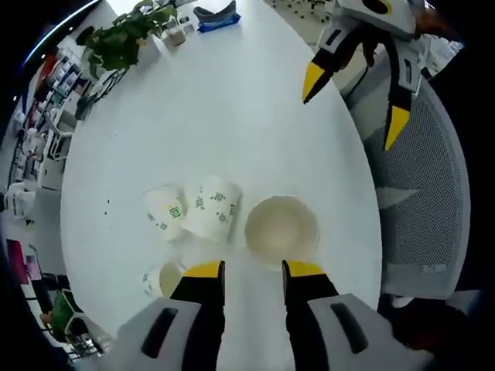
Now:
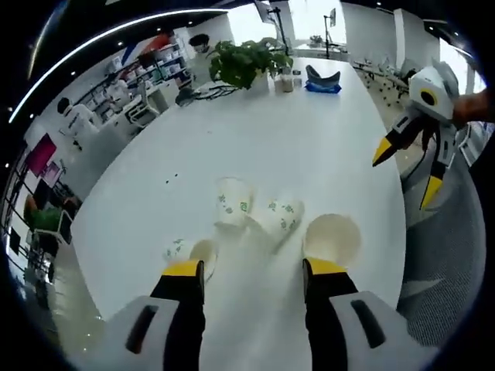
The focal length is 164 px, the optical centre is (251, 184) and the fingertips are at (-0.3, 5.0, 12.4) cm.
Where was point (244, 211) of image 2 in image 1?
[178, 217]
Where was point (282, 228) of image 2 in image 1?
[222, 222]
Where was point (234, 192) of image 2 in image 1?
[159, 205]
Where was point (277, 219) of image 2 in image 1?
[211, 216]
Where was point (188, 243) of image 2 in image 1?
[154, 278]
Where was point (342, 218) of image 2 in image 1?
[288, 199]
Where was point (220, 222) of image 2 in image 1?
[163, 242]
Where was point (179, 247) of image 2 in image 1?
[149, 285]
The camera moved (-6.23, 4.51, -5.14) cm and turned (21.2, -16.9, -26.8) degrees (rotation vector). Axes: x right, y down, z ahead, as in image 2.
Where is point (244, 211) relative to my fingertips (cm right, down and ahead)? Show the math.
In image 1: (178, 217)
Lens distortion: too large to triangulate
Depth by eye: about 27.9 cm
Right of the camera = (x - centre x) * depth / focal length = (244 - 251) * 27.9 / 164 = -1.2 cm
Down from the camera = (y - centre y) * depth / focal length = (211 - 184) * 27.9 / 164 = 4.6 cm
Offset = (right, down, depth) - fingertips = (-1.2, 4.6, 27.9) - (-0.3, 5.0, 12.4) = (-0.9, -0.4, 15.5) cm
Between the fingers? no
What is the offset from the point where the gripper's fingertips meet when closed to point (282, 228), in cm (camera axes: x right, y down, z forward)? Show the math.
In image 1: (222, 222)
Lens distortion: small
Corrected for the turn = (222, 222) rotated by (-21.2, 16.9, 26.8) degrees = (238, 282)
Shift in y = 282 - 228 = 54 px
Pixels from centre = 282 - 184 = 98 px
Depth = (focal length * move down - pixels from centre * move ahead) / shift = (164 * 4.51 - 98 * (-5.14)) / 54 = (739.64 - (-503.72)) / 54 = 1243.36 / 54 = 23.0 cm
Right of the camera: about 4.5 cm
Down from the camera: about 6.4 cm
Offset = (right, down, depth) - fingertips = (4.5, 6.4, 23.0) - (-0.3, 5.0, 12.4) = (4.8, 1.4, 10.6) cm
Between the fingers? no
